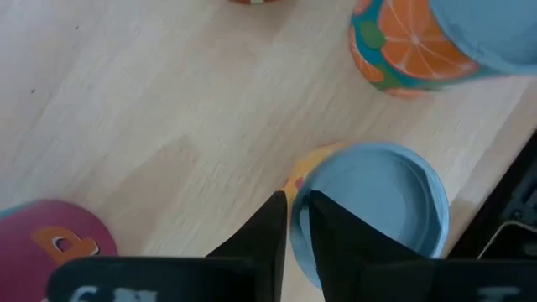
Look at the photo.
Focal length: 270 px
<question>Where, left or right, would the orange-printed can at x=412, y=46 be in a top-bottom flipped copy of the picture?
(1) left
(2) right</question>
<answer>2</answer>
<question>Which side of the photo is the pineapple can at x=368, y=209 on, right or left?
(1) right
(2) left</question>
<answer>1</answer>
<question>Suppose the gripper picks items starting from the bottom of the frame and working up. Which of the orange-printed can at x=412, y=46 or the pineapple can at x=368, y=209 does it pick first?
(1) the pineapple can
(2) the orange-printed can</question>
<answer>1</answer>
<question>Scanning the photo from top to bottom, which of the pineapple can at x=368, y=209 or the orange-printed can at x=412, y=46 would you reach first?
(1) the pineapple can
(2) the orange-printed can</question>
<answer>2</answer>
